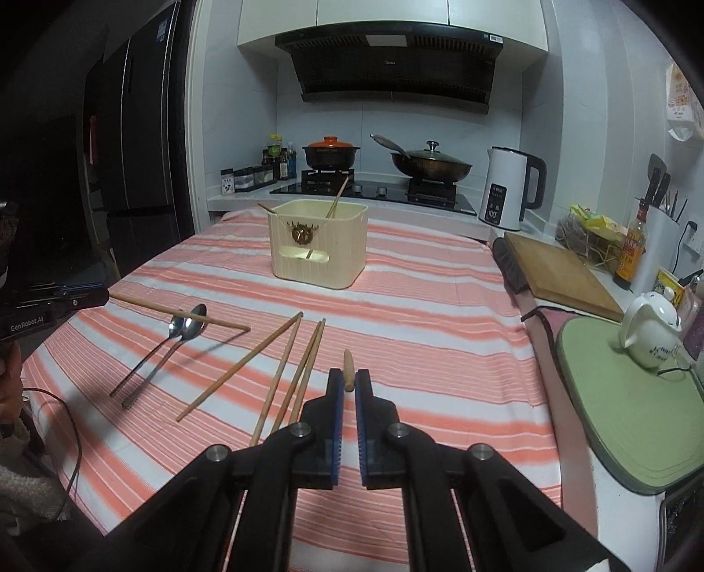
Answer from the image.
**Camera-to-point at (295, 399) range? No need to be exact.**
About 274 millimetres.

**Figure out the depth difference between the point at (371, 93) and the closer point at (184, 146)
No need to be exact.**
About 220 millimetres.

**What's the camera's distance to the point at (337, 314)? No need to be exact.**
About 402 millimetres.

**depth from camera for the point at (332, 94)
No need to be exact.**
About 1002 millimetres.

**how far apart the point at (295, 399) and the point at (371, 93)
No need to be exact.**
About 1284 millimetres.

**Depth order question: does the point at (480, 274) come after the point at (527, 200) going away from the camera?**
No.

